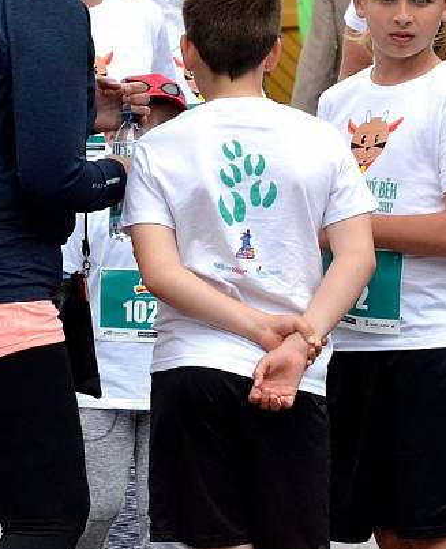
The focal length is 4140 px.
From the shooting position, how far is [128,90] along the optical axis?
819cm

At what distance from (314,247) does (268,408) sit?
37 cm

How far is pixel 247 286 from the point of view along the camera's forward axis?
7.78 metres

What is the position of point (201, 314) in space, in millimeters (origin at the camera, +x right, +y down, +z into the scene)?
(-40, 73, 7663)

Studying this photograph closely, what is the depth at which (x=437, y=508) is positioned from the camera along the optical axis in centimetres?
813

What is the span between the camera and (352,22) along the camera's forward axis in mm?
9198

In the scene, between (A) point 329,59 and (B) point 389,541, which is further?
(A) point 329,59

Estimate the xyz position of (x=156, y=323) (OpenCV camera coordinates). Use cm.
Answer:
(-13, 9, 800)

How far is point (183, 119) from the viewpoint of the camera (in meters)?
7.86

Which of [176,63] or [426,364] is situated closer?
[426,364]

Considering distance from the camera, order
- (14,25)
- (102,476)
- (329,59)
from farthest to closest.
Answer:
(329,59) > (102,476) > (14,25)

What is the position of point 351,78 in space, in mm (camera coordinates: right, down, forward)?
(268, -410, 8645)

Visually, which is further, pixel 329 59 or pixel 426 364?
pixel 329 59

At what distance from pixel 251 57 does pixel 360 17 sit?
114cm

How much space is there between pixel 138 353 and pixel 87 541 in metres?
0.48

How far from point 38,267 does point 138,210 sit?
12.2 inches

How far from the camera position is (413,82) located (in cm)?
833

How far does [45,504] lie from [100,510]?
2148mm

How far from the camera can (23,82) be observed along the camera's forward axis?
7282 millimetres

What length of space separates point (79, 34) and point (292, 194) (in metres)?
0.57

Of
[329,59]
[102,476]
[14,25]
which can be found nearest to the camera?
[14,25]

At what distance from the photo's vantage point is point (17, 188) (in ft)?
24.5

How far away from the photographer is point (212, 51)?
25.7 feet
